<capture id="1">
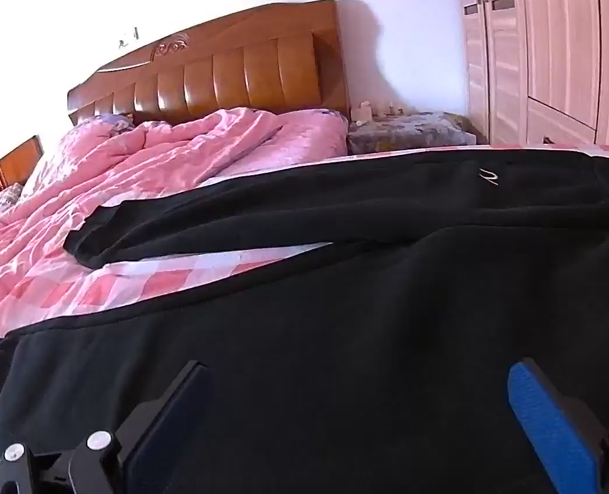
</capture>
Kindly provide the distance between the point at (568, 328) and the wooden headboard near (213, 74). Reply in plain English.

Straight-line distance, the point at (568, 328) to the wooden headboard near (213, 74): 185.3 centimeters.

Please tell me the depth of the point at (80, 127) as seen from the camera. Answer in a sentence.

The camera's distance to the point at (80, 127) comes out to 159.1 centimeters.

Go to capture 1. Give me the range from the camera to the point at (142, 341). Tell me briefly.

The depth of the point at (142, 341) is 29.7 centimeters.

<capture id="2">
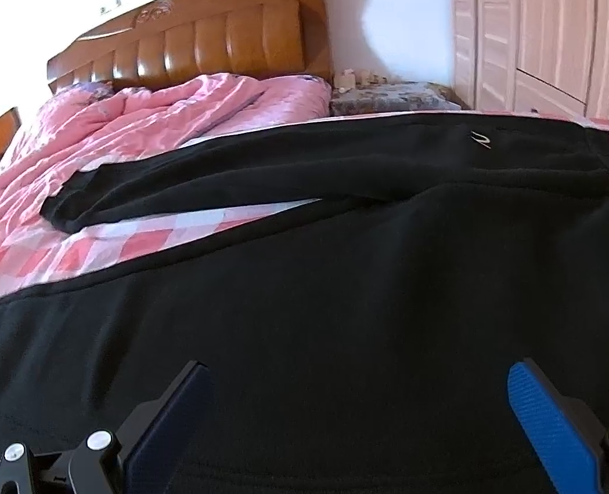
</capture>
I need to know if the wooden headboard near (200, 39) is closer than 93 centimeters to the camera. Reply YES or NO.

NO

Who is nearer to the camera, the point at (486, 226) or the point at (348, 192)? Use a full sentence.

Between the point at (486, 226) and the point at (348, 192), the one that comes first in depth is the point at (486, 226).

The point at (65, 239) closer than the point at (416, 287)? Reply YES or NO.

NO

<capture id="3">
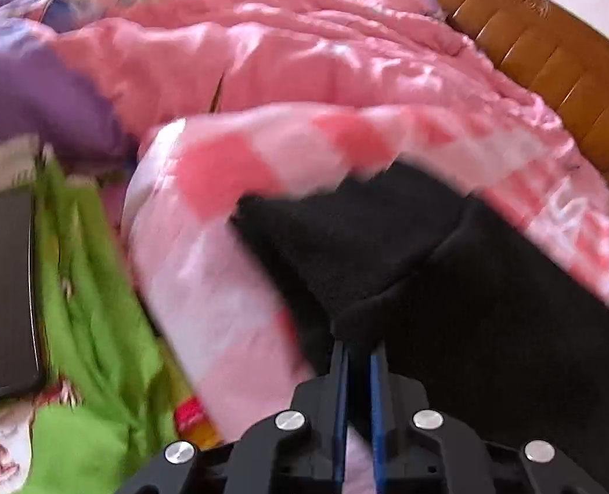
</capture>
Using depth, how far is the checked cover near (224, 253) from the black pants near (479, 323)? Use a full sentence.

The real-world distance between the checked cover near (224, 253) and the black pants near (479, 323) is approximately 12.7 centimeters.

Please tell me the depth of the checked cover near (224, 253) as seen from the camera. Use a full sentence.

The camera is separated from the checked cover near (224, 253) by 17.1 centimeters.

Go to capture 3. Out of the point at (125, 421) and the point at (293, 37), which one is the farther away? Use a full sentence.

Depth comparison of the point at (125, 421) and the point at (293, 37): the farther is the point at (293, 37).

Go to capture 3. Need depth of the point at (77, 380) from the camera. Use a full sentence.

From the lens, the point at (77, 380) is about 15.1 centimeters away.

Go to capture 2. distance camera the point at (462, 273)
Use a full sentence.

From where the picture was taken, the point at (462, 273) is about 22.7 centimeters away.

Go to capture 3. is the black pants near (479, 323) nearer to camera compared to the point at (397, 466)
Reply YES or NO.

NO

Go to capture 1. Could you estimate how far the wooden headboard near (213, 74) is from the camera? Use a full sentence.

The estimated depth of the wooden headboard near (213, 74) from the camera is 164.6 centimeters.

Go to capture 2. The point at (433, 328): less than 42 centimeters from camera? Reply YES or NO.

YES

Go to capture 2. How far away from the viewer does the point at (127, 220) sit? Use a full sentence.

The distance from the camera to the point at (127, 220) is 41.6 centimeters.

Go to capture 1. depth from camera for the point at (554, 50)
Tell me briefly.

The depth of the point at (554, 50) is 65.3 centimeters.

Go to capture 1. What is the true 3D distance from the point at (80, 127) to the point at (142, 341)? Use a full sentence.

Measured point to point, the point at (80, 127) and the point at (142, 341) are 184.2 centimeters apart.

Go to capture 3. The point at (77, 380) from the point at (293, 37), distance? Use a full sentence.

The point at (293, 37) lies at a distance from the point at (77, 380) of about 46.5 centimeters.

